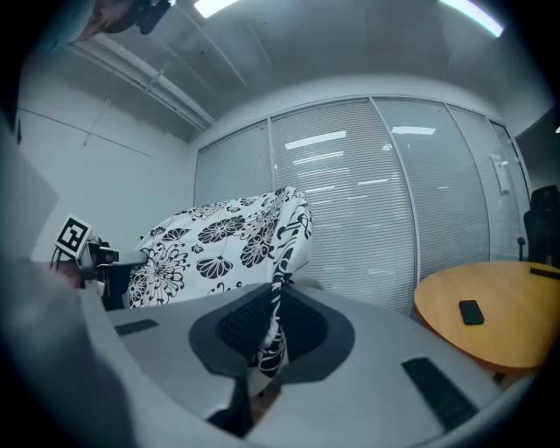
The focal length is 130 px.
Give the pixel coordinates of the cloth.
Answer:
(273, 324)

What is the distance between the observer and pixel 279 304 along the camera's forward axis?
89 mm
